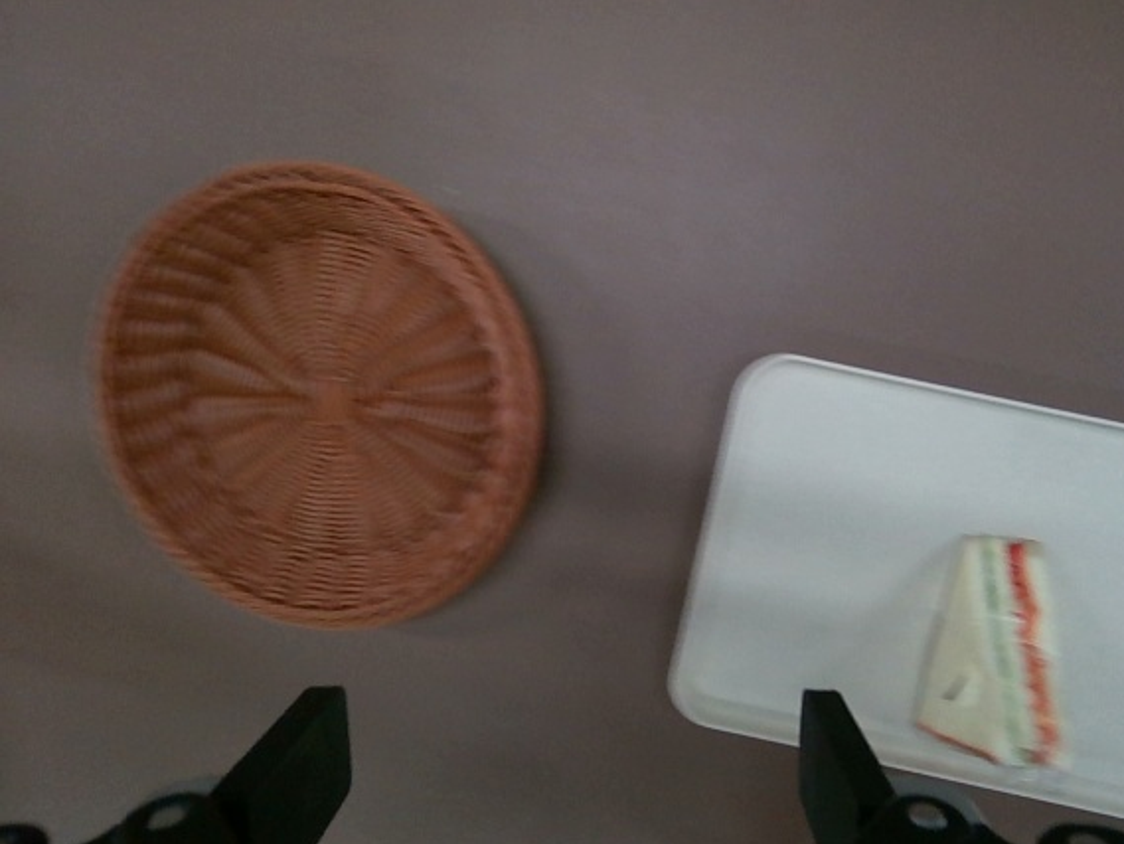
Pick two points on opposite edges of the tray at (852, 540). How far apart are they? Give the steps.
Real size ≈ 26.6 cm
Opposite edges: (943, 777), (1025, 405)
Size in pixels = √((1025 − 943)² + (777 − 405)²) = 381 px
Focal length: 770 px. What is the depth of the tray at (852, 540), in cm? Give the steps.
Distance = focal length × real size ÷ size in pixels = 770 × 26.6 ÷ 381 = 53.8 cm
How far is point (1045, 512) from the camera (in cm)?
50.3
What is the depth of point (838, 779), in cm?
11.6
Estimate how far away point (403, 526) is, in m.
0.529
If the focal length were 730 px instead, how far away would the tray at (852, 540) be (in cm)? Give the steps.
Distance = focal length × real size ÷ size in pixels = 730 × 26.6 ÷ 381 = 51.0 cm
